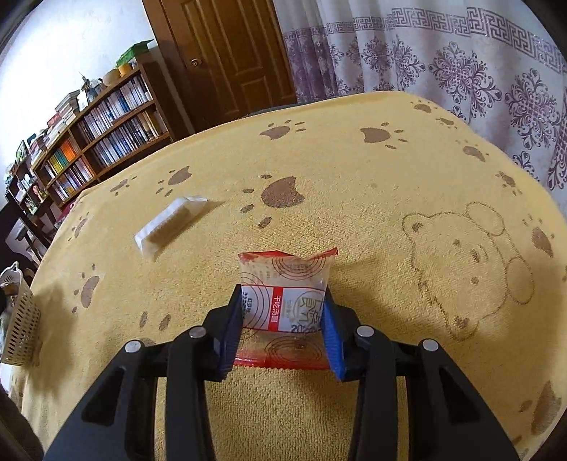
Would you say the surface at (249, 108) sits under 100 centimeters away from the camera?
no
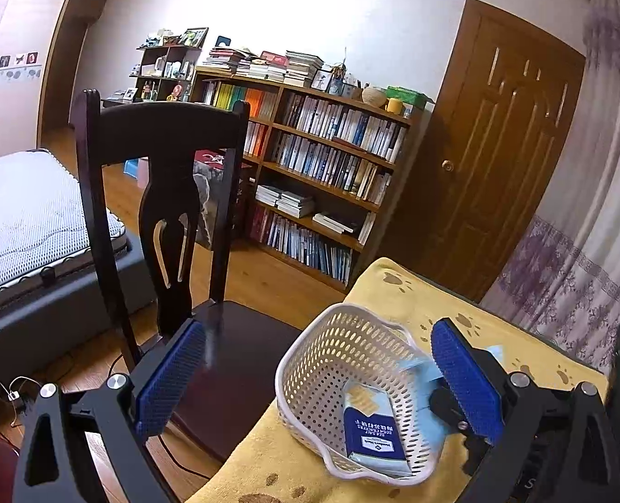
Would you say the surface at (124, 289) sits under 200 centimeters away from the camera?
yes
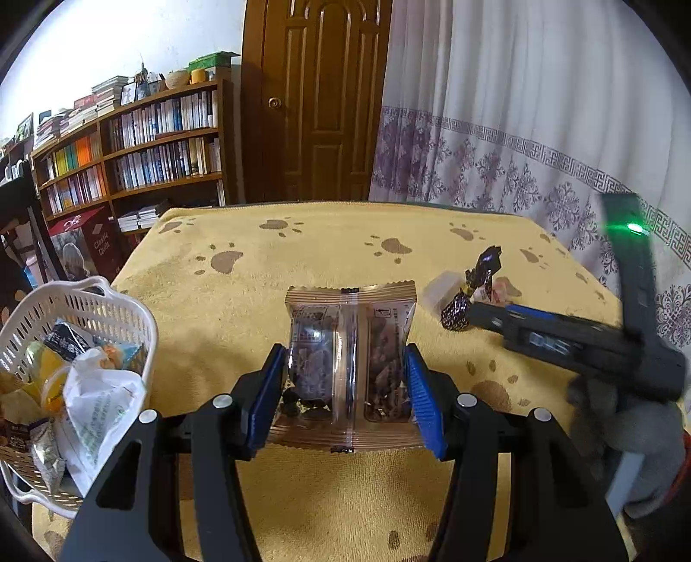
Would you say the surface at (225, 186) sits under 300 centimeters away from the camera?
yes
